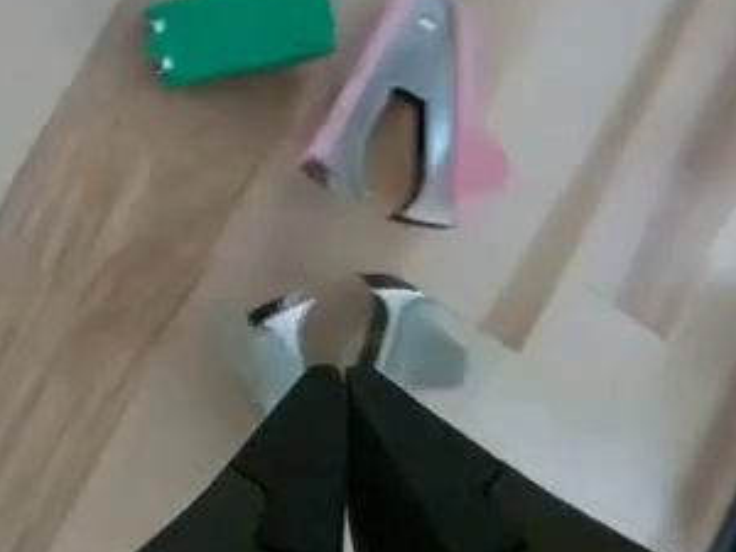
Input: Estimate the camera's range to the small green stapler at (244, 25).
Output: That's 156 mm.
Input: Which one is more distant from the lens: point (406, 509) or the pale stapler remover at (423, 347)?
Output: The more distant is the pale stapler remover at (423, 347).
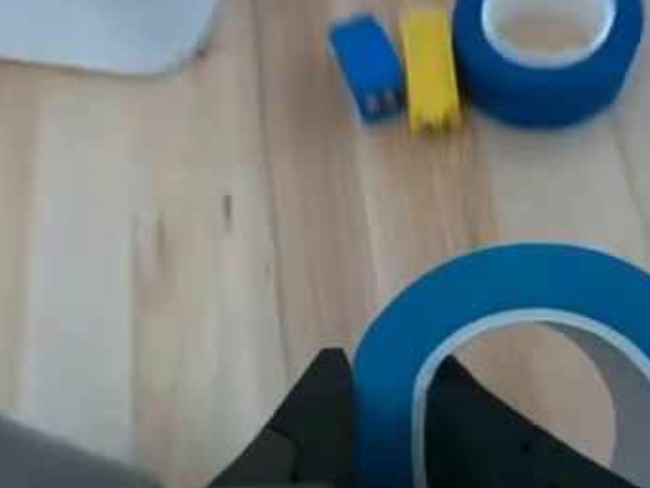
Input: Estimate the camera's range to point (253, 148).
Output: That's 239 mm.
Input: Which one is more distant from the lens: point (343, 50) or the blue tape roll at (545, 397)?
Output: The more distant is point (343, 50).
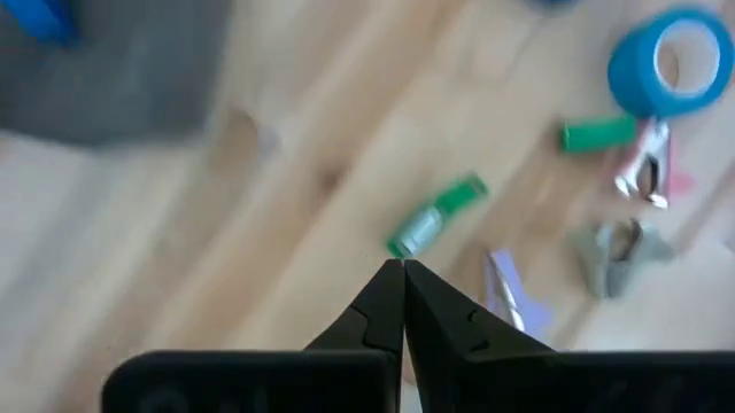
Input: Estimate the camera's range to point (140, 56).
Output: That's 215 mm.
